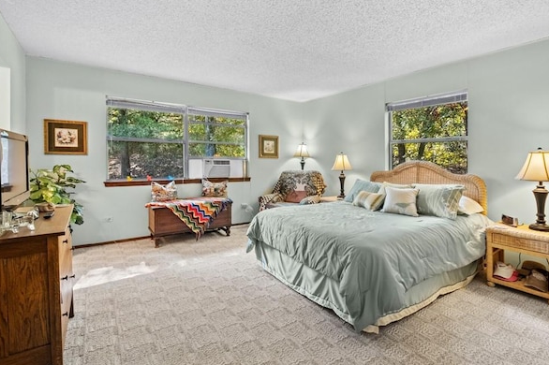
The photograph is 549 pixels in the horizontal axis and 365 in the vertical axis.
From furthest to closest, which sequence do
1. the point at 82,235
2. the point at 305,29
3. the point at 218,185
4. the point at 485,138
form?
1. the point at 218,185
2. the point at 82,235
3. the point at 485,138
4. the point at 305,29

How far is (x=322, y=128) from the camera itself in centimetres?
571

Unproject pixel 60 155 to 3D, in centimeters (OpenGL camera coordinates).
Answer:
(-286, 36, -393)

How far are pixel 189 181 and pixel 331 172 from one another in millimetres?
2592

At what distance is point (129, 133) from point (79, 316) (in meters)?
2.87

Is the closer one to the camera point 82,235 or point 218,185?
point 82,235

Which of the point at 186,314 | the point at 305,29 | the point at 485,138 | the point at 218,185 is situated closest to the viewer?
the point at 186,314

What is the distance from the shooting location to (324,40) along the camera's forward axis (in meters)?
3.04

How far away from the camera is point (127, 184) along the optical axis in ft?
14.4

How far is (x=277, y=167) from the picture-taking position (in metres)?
5.92

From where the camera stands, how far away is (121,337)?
2.06 metres

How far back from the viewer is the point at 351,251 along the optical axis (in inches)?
84.3

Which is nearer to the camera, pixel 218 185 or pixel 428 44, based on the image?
pixel 428 44

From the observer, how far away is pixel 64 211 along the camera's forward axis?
211 centimetres

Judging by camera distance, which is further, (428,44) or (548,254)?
(428,44)

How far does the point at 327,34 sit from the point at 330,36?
76mm

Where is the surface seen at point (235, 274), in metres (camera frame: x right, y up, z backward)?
(-0.42, -1.00, -3.19)

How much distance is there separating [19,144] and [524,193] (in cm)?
457

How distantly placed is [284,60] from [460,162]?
8.62ft

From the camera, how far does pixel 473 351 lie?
1875mm

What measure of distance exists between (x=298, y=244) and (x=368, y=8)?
6.92ft

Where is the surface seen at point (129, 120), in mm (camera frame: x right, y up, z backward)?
(-2198, 950, -4444)

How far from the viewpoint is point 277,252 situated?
3065 mm
